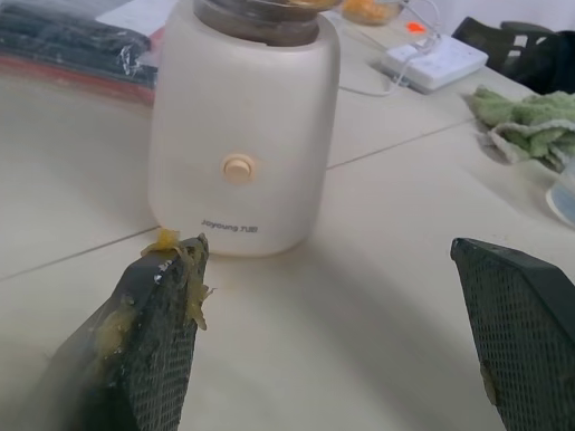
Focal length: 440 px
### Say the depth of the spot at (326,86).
Maybe 0.273 meters.

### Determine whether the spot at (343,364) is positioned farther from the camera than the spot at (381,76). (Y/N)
N

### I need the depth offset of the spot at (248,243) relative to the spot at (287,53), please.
The gap is 0.062 meters.

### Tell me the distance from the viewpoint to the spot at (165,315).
Maybe 0.072 meters.

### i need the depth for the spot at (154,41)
Roughly 0.438 meters.

